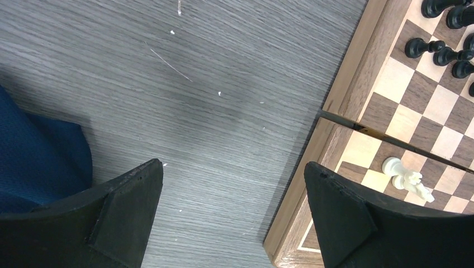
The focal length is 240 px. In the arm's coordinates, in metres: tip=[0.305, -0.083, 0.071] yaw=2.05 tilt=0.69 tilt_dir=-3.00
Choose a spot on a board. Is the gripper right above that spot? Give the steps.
Board: at (412, 104)
Spot straight below the gripper: (215, 141)
Error right in the picture: about 0.169 m
Error up in the picture: about 0.030 m
Picture right, in the arm's axes = (cos(yaw), sin(yaw)) = (cos(2.05), sin(2.05)) = (-0.461, 0.887)
Picture up, in the arm's axes = (-sin(yaw), cos(yaw)) = (-0.887, -0.461)
Move = error right * picture right + error up * picture up = 0.169 * (-0.461, 0.887) + 0.030 * (-0.887, -0.461) = (-0.105, 0.136) m
Target = tip + move = (0.305, -0.083) + (-0.105, 0.136) = (0.200, 0.053) m
Length of the move = sqrt((-0.105)^2 + 0.136^2) = 0.172 m
Lined up (within 0.02 m)? 0.172 >= 0.02, so no
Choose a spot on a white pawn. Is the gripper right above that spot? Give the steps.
White pawn: at (407, 178)
Spot straight below the gripper: (215, 141)
Error right in the picture: about 0.150 m
Error up in the picture: about -0.028 m
Picture right, in the arm's axes = (cos(yaw), sin(yaw)) = (cos(2.05), sin(2.05)) = (-0.461, 0.887)
Picture up, in the arm's axes = (-sin(yaw), cos(yaw)) = (-0.887, -0.461)
Move = error right * picture right + error up * picture up = 0.150 * (-0.461, 0.887) + (-0.028) * (-0.887, -0.461) = (-0.044, 0.146) m
Target = tip + move = (0.305, -0.083) + (-0.044, 0.146) = (0.261, 0.063) m
Length of the move = sqrt((-0.044)^2 + 0.146^2) = 0.152 m
Lined up (within 0.02 m)? 0.152 >= 0.02, so no
